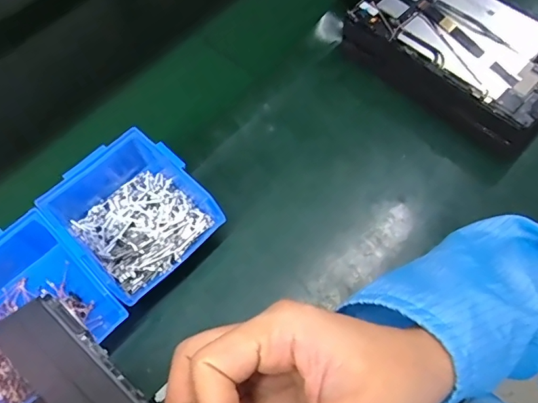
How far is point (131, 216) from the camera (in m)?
0.42
